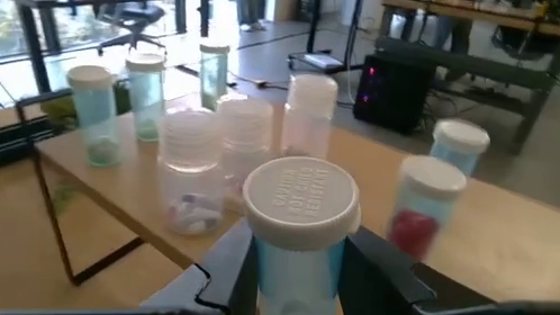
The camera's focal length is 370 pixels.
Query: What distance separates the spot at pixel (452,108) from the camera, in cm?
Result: 309.0
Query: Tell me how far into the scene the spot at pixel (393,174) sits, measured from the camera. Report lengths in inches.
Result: 10.8
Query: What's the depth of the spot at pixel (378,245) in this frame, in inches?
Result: 3.3
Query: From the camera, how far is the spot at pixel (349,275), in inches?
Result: 3.4
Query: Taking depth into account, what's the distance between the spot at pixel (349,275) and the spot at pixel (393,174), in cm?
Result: 20.0
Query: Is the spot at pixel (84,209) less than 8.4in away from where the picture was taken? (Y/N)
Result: N
